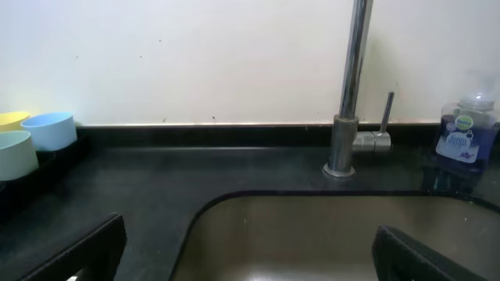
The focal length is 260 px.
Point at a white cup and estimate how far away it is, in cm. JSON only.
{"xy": [18, 155], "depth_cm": 36.5}
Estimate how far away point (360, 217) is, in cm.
33.5
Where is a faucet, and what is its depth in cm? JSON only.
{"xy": [349, 140], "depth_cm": 37.8}
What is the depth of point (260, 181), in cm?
40.0
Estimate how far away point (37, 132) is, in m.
0.420
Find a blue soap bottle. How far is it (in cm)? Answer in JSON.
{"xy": [467, 129], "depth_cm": 40.9}
